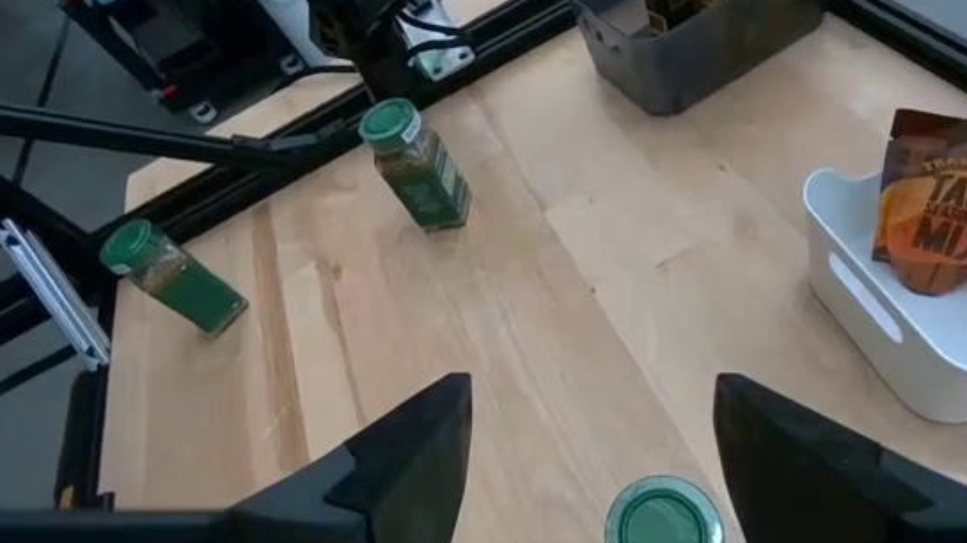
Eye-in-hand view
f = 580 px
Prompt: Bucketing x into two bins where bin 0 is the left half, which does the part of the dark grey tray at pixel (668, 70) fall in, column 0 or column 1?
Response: column 1

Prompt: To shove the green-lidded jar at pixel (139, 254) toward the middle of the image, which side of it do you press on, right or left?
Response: left

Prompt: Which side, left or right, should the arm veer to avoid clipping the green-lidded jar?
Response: right

